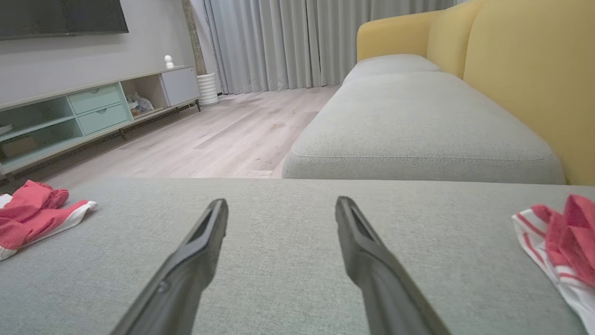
Q: What depth would a depth sensor at the camera report for the spot at pixel <253, 168>?
(1) 954.0 centimeters
(2) 268.0 centimeters
(3) 505.6 centimeters
(4) 142.0 centimeters
A: 4
Q: What's the depth of the spot at pixel <46, 226> in this frame?
(1) 130.8 centimeters
(2) 32.5 centimeters
(3) 51.7 centimeters
(4) 82.2 centimeters
A: 2
Q: Which one is more distant from the lens: the spot at pixel <447, 105> or the garment @ <1, 231>?
(1) the garment @ <1, 231>
(2) the spot at pixel <447, 105>
A: 2
Q: Distance of the yellow backrest @ <545, 60> from the lens?
(1) 122.1 centimeters
(2) 227.4 centimeters
(3) 65.6 centimeters
A: 3
Q: How far is the yellow backrest @ <545, 60> from the garment @ <1, 231>?
(1) 107.0 centimeters
(2) 277.1 centimeters
(3) 66.5 centimeters
(4) 172.2 centimeters
A: 1
Q: which one closer to camera, the spot at pixel <206, 139> or the spot at pixel <341, 101>?
(1) the spot at pixel <206, 139>
(2) the spot at pixel <341, 101>
A: 2
Q: nearer the camera? the spot at pixel <185, 110> or the spot at pixel <533, 53>
(1) the spot at pixel <533, 53>
(2) the spot at pixel <185, 110>
A: 1
